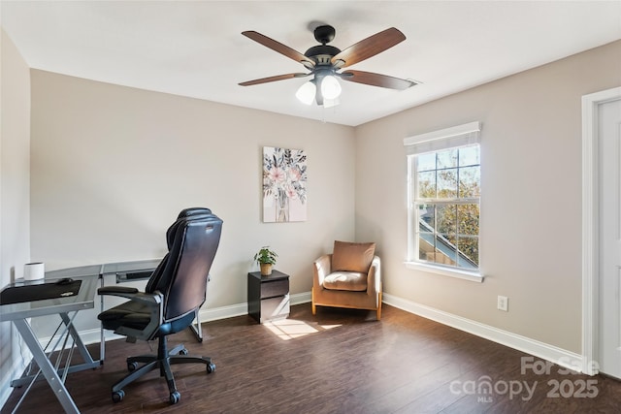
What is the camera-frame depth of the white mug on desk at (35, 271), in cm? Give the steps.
Edges: (23, 271), (45, 271)
Actual size across the line of sight ≈ 16.2 cm
Size in the image = 45 - 23 = 22 px
Focal length ≈ 310 px
Depth = focal length · actual size / size in the image = 310 · 16.2 / 22 = 228.3 cm
